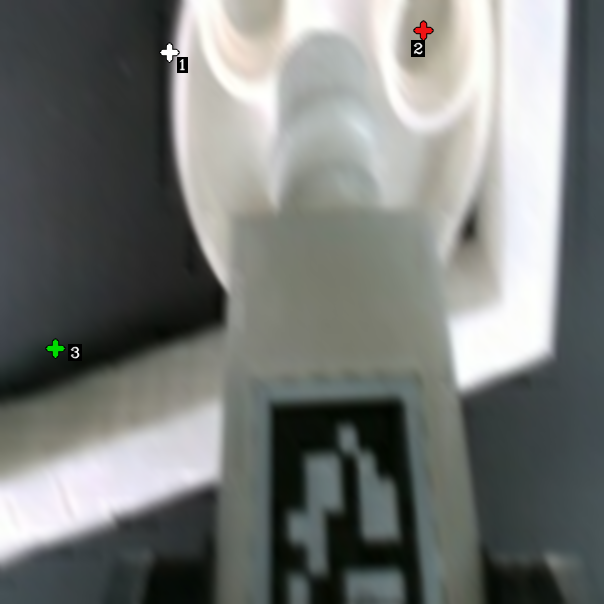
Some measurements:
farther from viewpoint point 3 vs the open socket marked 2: Point 3.
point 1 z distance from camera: 19.8 cm.
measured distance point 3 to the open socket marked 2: 15.9 cm.
